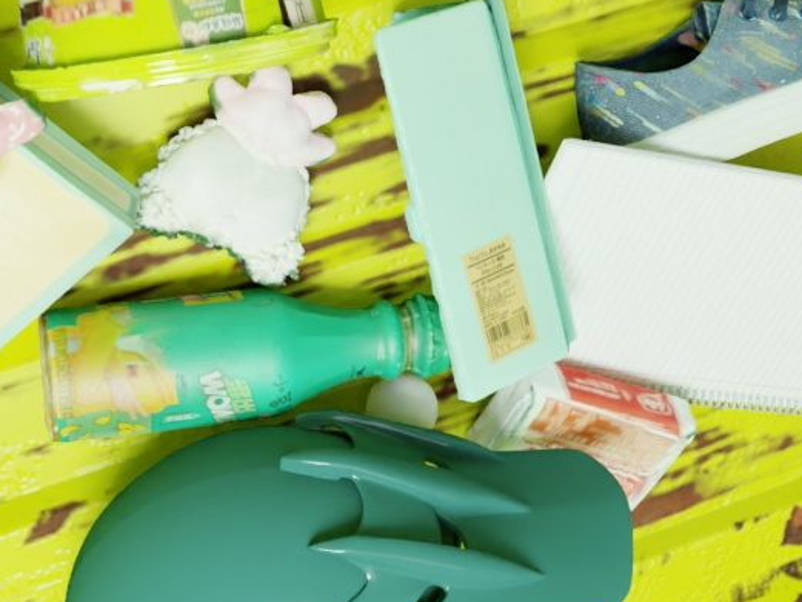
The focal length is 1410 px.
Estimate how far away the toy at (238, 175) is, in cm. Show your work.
Opposite edges: (282, 65), (197, 241)
True size ≈ 9.9 cm
Size in the image = √((282 − 197)² + (241 − 65)²) = 195 px
Depth = focal length × true size / size in the image = 1410 × 9.9 / 195 = 71.6 cm
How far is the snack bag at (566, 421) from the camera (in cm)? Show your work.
Opposite edges: (500, 389), (675, 460)
True size ≈ 10.9 cm
Size in the image = √((675 − 500)² + (460 − 389)²) = 189 px
Depth = focal length × true size / size in the image = 1410 × 10.9 / 189 = 81.3 cm
